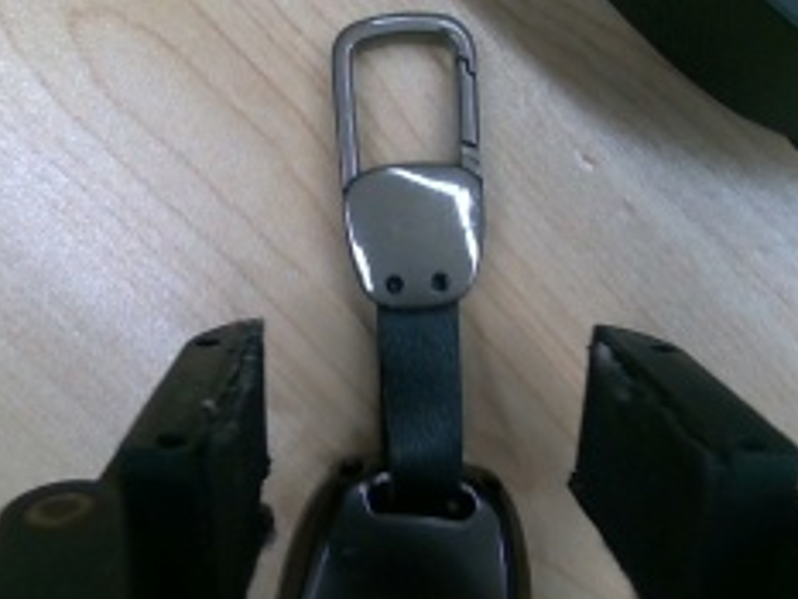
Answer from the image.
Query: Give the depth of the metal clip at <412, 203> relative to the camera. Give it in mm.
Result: 107 millimeters.
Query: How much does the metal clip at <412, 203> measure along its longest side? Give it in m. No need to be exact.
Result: 0.04 meters.
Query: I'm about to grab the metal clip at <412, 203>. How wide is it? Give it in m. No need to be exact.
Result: 0.02 meters.
